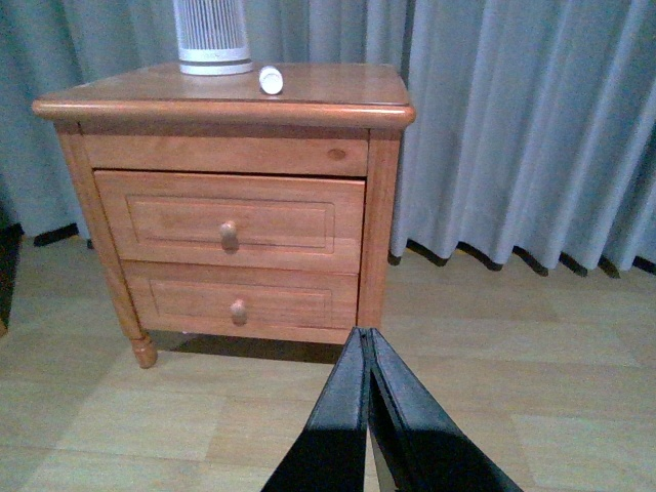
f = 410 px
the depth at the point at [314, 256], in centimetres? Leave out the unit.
60.5
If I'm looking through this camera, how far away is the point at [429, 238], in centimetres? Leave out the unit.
110.3
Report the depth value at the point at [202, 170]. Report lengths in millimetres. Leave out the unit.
559
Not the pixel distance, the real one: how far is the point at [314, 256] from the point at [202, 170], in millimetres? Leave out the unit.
198
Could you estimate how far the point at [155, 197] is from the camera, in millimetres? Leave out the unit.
577
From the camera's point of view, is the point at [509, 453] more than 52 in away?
no
